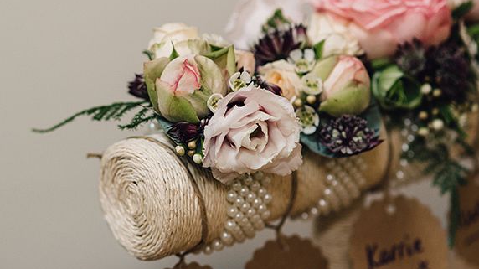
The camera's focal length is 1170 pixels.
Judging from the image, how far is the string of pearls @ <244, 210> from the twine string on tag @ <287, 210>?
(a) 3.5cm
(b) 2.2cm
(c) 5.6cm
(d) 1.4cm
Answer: (a) 3.5cm
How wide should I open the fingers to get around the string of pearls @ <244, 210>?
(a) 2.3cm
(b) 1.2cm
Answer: (a) 2.3cm
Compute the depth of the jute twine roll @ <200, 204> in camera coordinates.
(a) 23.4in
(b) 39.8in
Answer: (a) 23.4in
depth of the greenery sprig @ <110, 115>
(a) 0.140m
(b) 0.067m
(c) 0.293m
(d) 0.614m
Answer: (d) 0.614m
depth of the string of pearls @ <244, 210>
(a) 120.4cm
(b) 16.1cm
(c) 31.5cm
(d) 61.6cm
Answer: (d) 61.6cm
